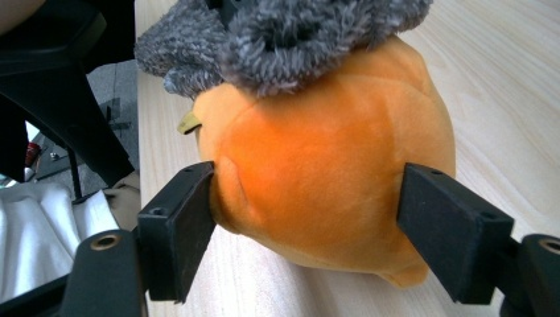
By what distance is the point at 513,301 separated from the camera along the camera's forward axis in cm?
6.1

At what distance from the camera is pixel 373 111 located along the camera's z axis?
0.280 feet

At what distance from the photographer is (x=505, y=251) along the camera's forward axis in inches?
2.54

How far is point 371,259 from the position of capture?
3.83 inches

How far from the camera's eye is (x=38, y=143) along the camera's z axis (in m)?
1.27

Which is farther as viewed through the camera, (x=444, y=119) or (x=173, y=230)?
(x=444, y=119)

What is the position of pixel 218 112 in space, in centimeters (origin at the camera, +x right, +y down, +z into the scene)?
(-2.0, -1.5, 9.5)

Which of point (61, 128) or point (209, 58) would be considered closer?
point (209, 58)

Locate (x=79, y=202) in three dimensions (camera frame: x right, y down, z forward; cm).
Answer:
(-23.4, 5.2, 33.4)

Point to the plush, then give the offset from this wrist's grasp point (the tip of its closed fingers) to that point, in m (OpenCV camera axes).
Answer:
[317,159], offset (0.002, -0.006, -0.029)

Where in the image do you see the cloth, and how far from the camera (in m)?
[284, 32], 0.088 m

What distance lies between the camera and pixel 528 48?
0.22m

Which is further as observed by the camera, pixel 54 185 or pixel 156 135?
pixel 54 185

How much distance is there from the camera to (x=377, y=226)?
0.307 feet

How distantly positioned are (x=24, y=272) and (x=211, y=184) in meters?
0.24

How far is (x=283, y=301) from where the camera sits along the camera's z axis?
6.22 inches

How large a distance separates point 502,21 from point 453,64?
0.222ft

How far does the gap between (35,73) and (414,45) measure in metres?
0.36

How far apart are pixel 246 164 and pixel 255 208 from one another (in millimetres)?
13
